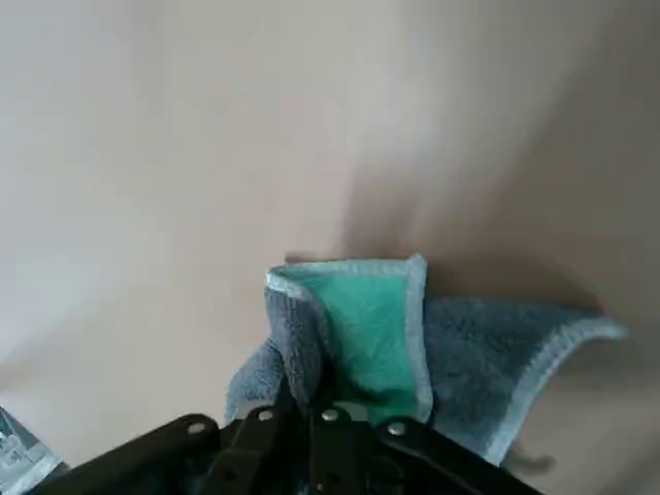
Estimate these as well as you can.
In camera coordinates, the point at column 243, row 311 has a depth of 191 millimetres.
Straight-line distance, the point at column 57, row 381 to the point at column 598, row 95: 472 millimetres.
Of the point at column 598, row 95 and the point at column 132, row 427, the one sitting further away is the point at column 132, row 427.
